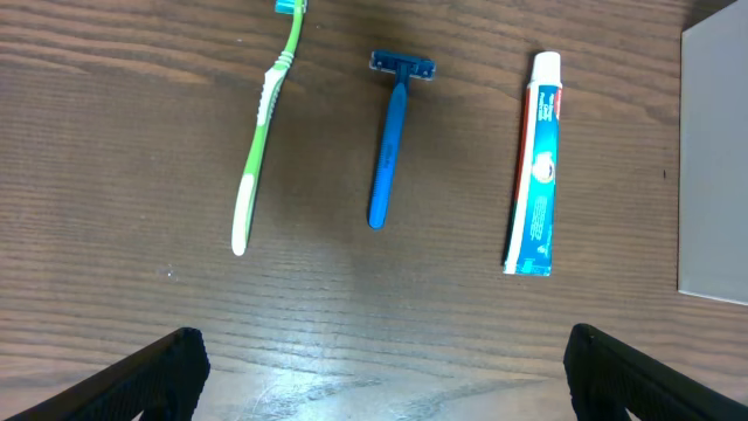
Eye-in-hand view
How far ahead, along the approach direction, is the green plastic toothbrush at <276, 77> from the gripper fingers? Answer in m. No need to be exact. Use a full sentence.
Depth-wise, along the approach, the green plastic toothbrush at <276, 77> lies in front of the fingers by 0.18 m.
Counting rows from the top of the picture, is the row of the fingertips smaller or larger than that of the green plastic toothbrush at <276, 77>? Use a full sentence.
The row number is larger for the fingertips.
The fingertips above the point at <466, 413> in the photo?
Yep.
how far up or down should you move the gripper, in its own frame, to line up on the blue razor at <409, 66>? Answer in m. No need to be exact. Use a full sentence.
The up/down move of the end effector in its own frame that lines it up with the blue razor at <409, 66> is 0.05 m up.
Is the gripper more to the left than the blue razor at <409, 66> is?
Yep
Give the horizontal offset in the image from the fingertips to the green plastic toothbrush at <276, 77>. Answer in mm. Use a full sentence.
The left/right gap between the gripper fingers and the green plastic toothbrush at <276, 77> measures 63 mm left.
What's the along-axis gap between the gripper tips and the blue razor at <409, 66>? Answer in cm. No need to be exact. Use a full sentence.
In the pointing direction, the distance still to close between the jaws and the blue razor at <409, 66> is 19 cm.
